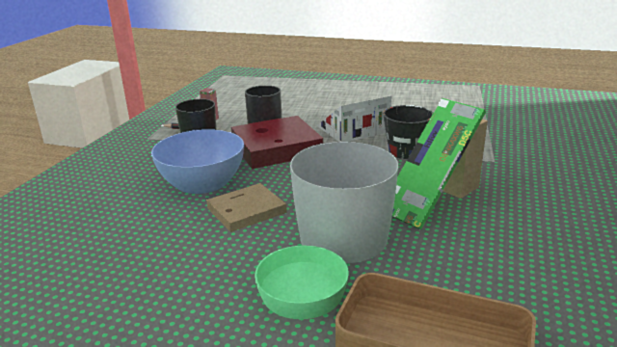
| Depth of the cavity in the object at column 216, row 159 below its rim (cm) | 5.1 cm |
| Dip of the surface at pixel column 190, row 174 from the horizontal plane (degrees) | 77 deg |
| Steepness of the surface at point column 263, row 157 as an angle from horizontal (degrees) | 90 deg |
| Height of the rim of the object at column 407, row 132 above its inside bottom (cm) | 6.3 cm |
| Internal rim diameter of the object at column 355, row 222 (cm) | 12.0 cm |
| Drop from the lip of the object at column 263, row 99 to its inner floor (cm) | 6.8 cm |
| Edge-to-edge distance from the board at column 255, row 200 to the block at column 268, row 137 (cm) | 7.3 cm |
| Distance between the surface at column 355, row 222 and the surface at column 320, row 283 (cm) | 7.6 cm |
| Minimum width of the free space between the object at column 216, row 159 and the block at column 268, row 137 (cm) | 1.8 cm |
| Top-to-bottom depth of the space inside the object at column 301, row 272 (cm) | 1.9 cm |
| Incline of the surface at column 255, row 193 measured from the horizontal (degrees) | 0 deg |
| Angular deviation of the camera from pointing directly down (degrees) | 63 deg |
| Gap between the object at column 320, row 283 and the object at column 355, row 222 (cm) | 0.8 cm |
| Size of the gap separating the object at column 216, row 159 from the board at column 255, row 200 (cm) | 2.5 cm |
